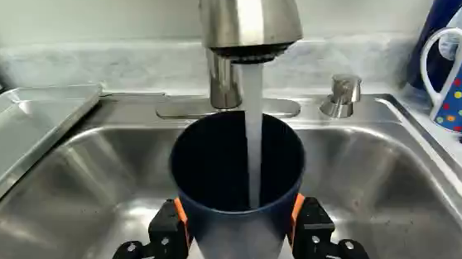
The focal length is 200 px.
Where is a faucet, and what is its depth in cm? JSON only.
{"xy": [248, 9], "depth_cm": 8.9}
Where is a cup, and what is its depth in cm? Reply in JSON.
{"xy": [208, 179], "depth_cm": 16.2}
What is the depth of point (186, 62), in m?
0.387
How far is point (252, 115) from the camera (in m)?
0.124
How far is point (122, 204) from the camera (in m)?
0.426
